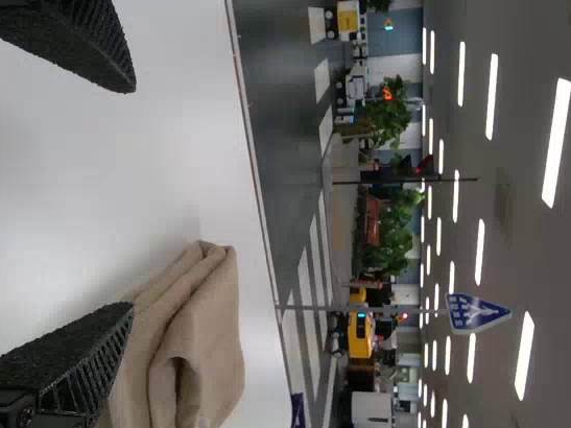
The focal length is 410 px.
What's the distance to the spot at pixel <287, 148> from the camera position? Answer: I'd estimate 179 inches.
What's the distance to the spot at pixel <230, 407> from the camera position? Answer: I'd estimate 18 inches.
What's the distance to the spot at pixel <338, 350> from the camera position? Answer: I'd estimate 293 inches.
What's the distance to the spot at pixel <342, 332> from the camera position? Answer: I'd estimate 292 inches.
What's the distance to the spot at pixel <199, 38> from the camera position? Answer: I'd estimate 20 inches.
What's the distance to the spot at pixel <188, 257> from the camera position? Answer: I'd estimate 16 inches.
